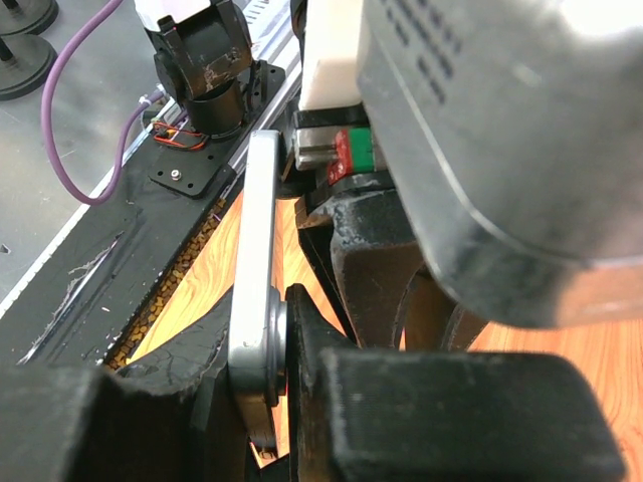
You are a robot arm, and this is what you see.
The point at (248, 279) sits 9 cm from the camera.
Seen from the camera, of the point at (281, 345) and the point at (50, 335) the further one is the point at (50, 335).
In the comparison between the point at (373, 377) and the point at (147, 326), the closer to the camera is the point at (373, 377).
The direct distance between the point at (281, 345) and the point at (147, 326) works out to 35 cm.
